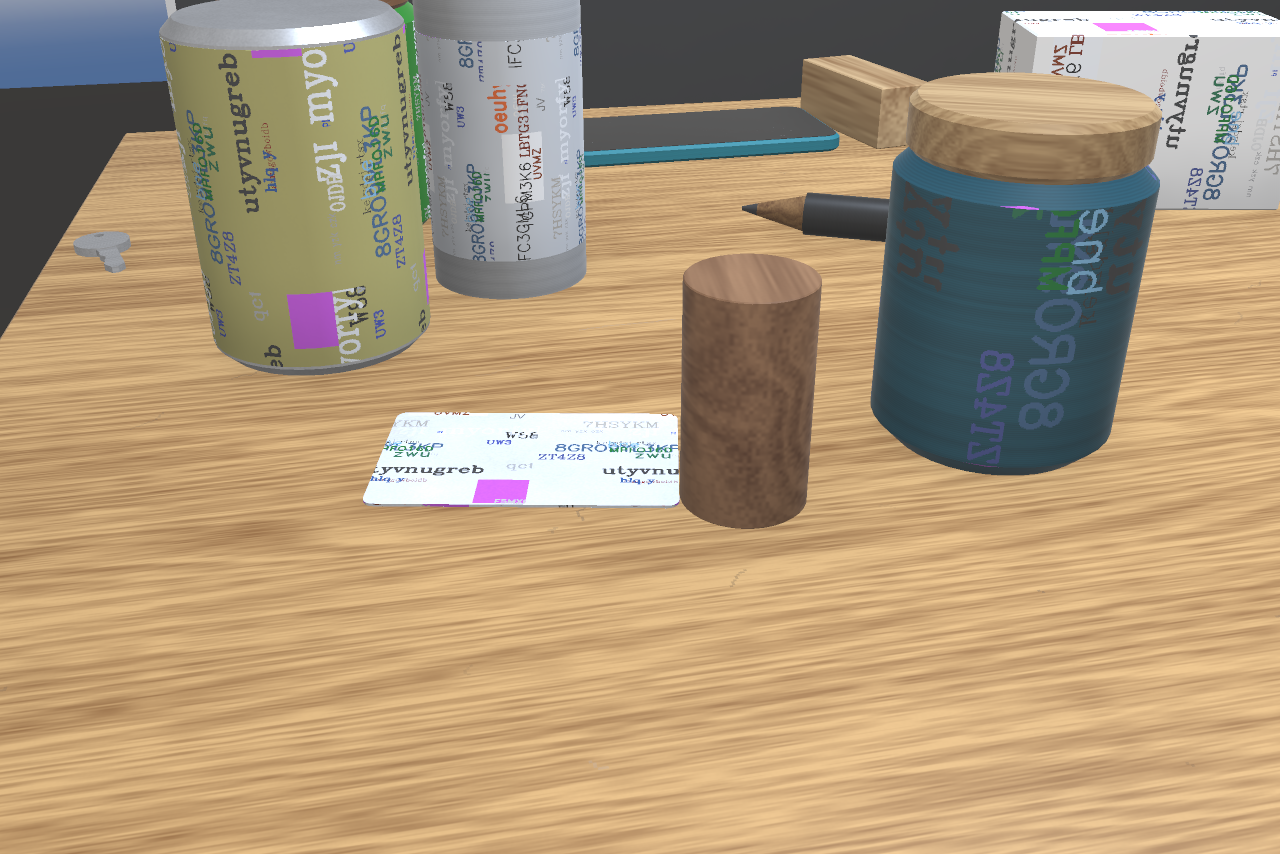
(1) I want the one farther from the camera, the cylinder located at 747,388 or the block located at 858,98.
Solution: The more distant is the block.
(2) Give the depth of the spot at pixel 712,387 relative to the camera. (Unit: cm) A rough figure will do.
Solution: 30 cm from the camera.
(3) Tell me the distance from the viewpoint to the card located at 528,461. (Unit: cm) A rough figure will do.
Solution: Estimated at 35 cm.
